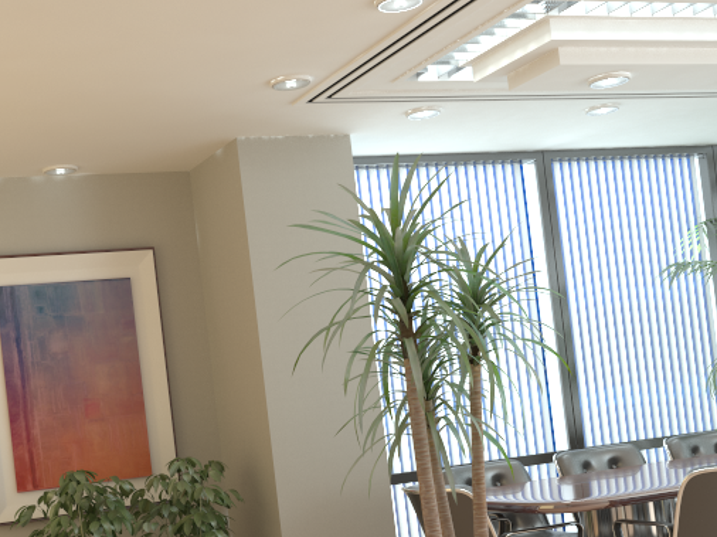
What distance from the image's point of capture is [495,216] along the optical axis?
9.58m

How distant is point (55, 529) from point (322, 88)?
116 inches

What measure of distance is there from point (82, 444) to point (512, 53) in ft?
12.2

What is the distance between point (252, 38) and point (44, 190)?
2848 mm

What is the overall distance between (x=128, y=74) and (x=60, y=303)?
94.3 inches

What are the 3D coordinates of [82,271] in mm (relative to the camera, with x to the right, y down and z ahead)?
(-1840, 15, 8267)

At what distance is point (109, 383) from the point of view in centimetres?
821

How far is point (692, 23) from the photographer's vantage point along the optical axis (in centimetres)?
671

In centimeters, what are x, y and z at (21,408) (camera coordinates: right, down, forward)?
(-218, 90, 792)

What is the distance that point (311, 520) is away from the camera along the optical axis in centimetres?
774

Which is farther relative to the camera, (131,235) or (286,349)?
(131,235)

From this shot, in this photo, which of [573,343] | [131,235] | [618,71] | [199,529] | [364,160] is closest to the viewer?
[618,71]

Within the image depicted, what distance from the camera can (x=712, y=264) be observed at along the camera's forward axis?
377 inches

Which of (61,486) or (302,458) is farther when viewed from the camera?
(302,458)

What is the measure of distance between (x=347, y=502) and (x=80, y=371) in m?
1.97

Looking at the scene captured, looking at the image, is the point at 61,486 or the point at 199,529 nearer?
the point at 61,486

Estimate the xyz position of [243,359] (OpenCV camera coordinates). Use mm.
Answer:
(-746, 585, 8038)

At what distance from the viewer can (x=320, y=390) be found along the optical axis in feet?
25.9

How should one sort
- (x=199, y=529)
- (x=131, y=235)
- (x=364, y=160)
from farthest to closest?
1. (x=364, y=160)
2. (x=131, y=235)
3. (x=199, y=529)

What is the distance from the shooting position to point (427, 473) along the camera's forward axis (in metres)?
3.90

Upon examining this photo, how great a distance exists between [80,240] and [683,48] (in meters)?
3.95

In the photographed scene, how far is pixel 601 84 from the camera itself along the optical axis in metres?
6.87

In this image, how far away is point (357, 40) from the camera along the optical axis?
6.22 m
